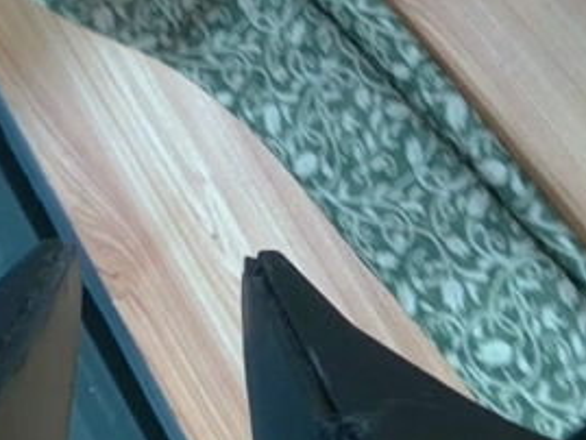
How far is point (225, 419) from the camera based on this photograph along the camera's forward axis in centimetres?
31.7

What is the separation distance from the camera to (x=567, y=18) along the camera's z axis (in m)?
0.180

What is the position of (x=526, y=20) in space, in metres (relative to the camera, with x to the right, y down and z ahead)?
(0.044, -0.039, 0.186)

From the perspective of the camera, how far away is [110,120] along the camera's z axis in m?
0.314

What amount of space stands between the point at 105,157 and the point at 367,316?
0.122m

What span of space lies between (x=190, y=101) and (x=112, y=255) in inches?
3.51

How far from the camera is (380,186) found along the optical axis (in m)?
0.223

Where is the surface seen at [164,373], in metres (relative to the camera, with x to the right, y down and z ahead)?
(-0.047, 0.055, 0.338)

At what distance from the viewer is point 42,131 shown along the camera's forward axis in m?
0.353

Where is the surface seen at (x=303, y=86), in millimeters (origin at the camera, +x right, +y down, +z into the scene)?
(2, -33, 228)

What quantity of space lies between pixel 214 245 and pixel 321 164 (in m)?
0.069

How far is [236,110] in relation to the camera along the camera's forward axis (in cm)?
24.5

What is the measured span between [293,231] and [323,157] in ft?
0.111

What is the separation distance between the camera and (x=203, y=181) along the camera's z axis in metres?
0.284

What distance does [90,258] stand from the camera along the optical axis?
13.96 inches

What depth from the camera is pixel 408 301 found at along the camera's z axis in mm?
229

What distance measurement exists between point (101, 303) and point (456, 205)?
0.640ft
